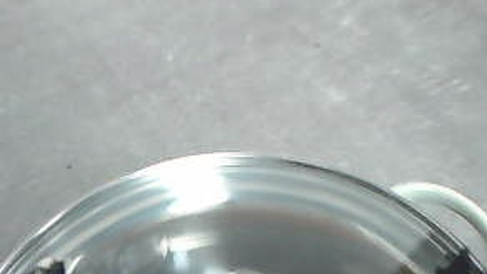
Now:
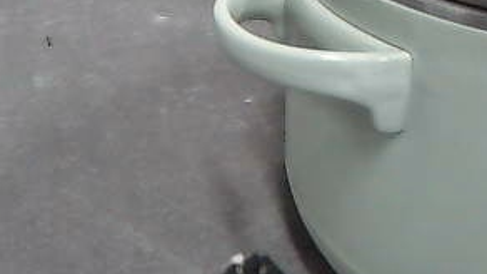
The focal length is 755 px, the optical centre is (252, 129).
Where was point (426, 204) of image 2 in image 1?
out of view
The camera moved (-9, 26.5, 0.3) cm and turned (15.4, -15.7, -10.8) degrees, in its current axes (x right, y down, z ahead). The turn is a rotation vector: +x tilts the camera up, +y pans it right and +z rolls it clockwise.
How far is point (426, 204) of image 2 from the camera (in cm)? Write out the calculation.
Match in image 1: out of view, so can't triangulate
Estimated depth ≈ 22.0 cm
